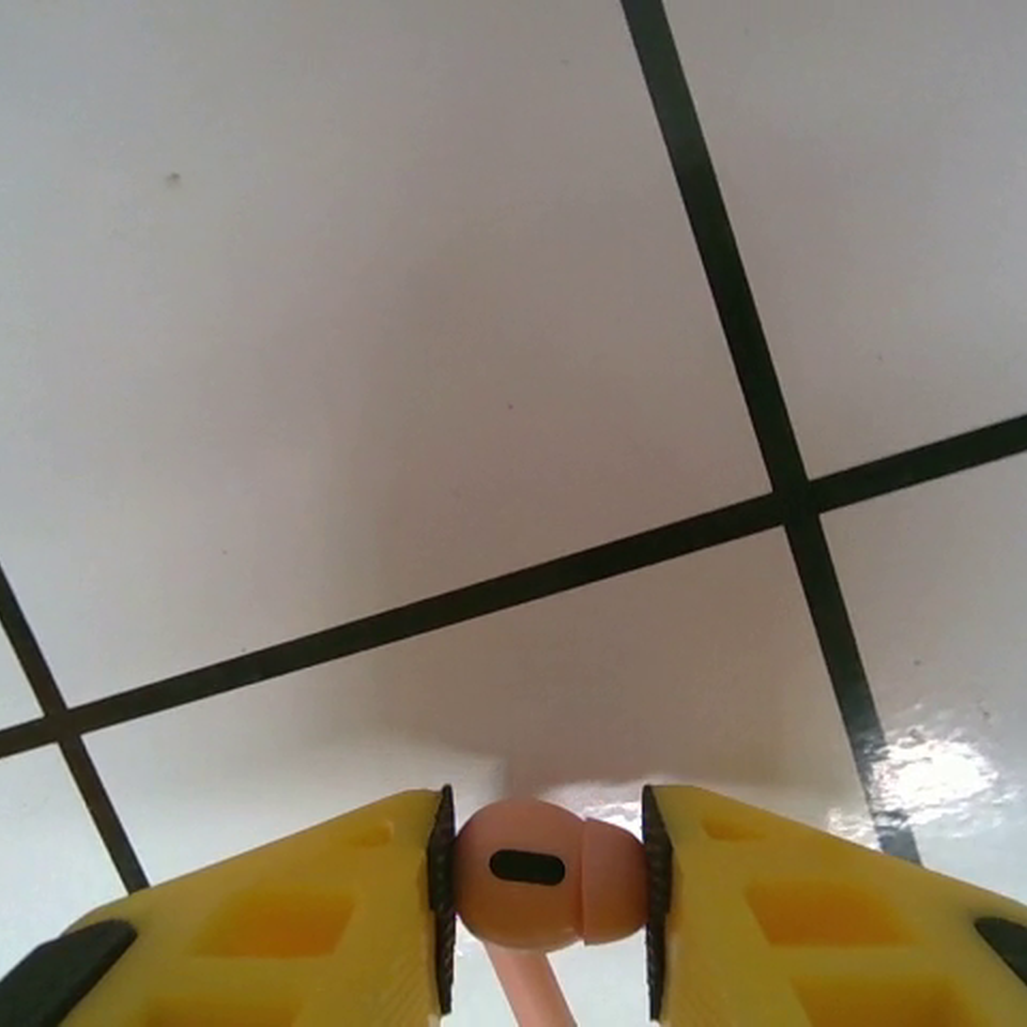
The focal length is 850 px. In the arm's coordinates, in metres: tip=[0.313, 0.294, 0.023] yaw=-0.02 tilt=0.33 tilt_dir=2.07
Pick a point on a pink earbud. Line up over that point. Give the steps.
Pink earbud: at (572, 882)
Where the gripper would land: (548, 834)
Offset right in the image ≈ 0.002 m
Offset up in the image ≈ -0.004 m
Image right, in the arm's axes = (cos(yaw), sin(yaw)) = (cos(-0.02), sin(-0.02)) = (1.000, -0.020)
Image up, in the arm's axes = (-sin(yaw), cos(yaw)) = (0.020, 1.000)
Move = offset right * image right + offset up * image up = 0.002 * (1.000, -0.020) + (-0.004) * (0.020, 1.000) = (0.002, -0.004) m
Goal = tip + move = (0.313, 0.294) + (0.002, -0.004) = (0.315, 0.290) m
Distance to move = sqrt(0.002^2 + (-0.004)^2) = 0.004 m
Already lined up (within 0.02 m)? 0.004 < 0.02, so yes
